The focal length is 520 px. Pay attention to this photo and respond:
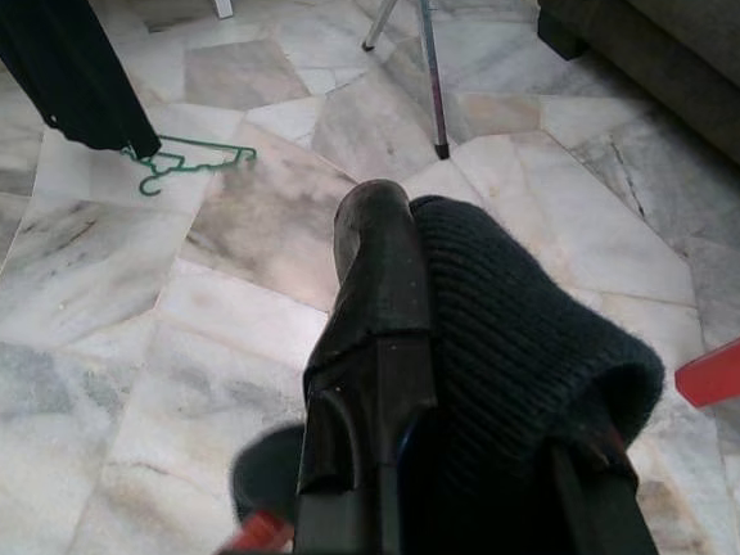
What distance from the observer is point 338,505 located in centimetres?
6.6

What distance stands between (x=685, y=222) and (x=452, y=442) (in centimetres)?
115.8

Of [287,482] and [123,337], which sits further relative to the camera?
[123,337]

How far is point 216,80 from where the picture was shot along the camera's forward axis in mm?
1230

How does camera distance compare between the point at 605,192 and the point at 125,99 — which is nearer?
the point at 125,99

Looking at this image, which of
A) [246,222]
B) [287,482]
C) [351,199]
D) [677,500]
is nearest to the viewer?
[351,199]

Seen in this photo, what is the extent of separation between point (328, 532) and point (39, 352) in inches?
38.30

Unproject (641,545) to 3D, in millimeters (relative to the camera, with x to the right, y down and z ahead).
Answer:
(35, 34, 68)

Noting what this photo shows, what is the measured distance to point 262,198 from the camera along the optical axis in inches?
41.01

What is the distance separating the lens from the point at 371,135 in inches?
44.98

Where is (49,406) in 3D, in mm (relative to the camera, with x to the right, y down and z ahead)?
(-508, 205, 819)

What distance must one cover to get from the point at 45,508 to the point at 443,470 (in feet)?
2.911

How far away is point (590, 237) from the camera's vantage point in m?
1.013

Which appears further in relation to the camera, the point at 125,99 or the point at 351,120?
the point at 351,120

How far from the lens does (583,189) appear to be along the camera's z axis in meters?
1.074

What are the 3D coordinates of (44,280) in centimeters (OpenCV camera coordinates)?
(-59.2, 0.6, 93.4)

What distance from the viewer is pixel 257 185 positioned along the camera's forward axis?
1059 mm

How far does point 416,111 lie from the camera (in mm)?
1185

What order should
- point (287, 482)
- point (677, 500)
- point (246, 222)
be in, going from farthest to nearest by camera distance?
point (246, 222) > point (677, 500) > point (287, 482)

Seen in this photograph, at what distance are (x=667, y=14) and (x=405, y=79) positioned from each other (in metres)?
0.543

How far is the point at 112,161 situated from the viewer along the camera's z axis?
1085 mm

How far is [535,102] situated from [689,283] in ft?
1.717

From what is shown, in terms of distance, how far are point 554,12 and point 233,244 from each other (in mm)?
932
